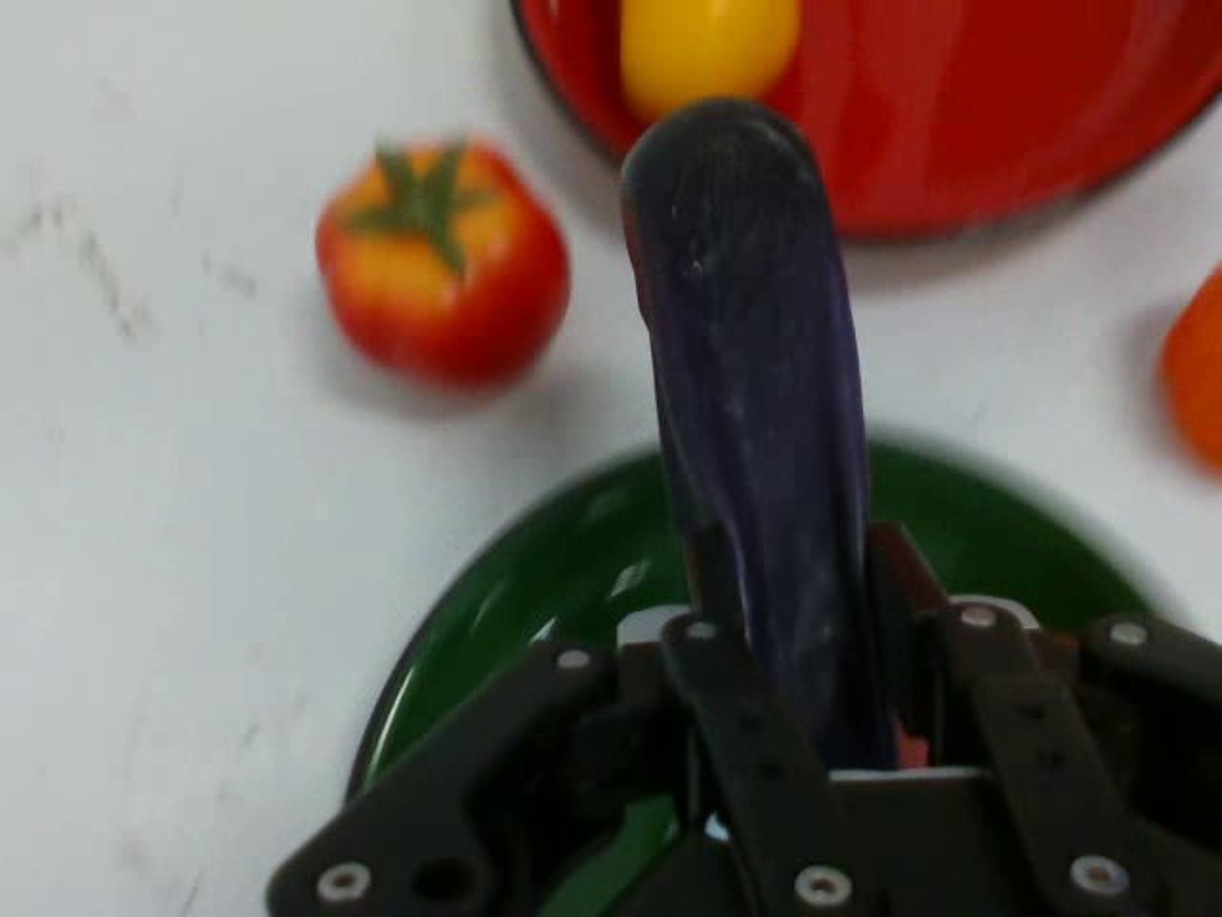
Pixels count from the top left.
distant one of the dark purple eggplant, the tomato	the tomato
the tomato_width	65 millimetres
dist the tomato at (443, 256) to the dark purple eggplant at (755, 381)	134 millimetres
